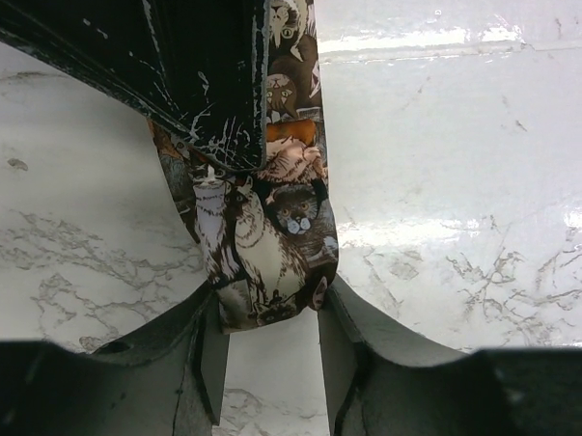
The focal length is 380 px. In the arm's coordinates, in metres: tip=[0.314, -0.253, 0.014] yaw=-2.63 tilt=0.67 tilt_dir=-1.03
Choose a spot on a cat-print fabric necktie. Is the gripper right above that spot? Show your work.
Cat-print fabric necktie: at (263, 224)
Going straight down, the gripper lands at: (274, 275)
Error right in the picture ≈ -0.001 m
Error up in the picture ≈ 0.027 m
Picture right, in the arm's axes = (cos(yaw), sin(yaw)) = (cos(-2.63), sin(-2.63)) = (-0.872, -0.490)
Picture up, in the arm's axes = (-sin(yaw), cos(yaw)) = (0.490, -0.872)
Move = error right · picture right + error up · picture up = -0.001 · (-0.872, -0.490) + 0.027 · (0.490, -0.872) = (0.014, -0.023) m
New position = tip + move = (0.314, -0.253) + (0.014, -0.023) = (0.328, -0.276) m
Length of the move = √(0.014² + (-0.023)²) = 0.027 m
Lined up (within 0.02 m)? 0.027 ≥ 0.02, so no
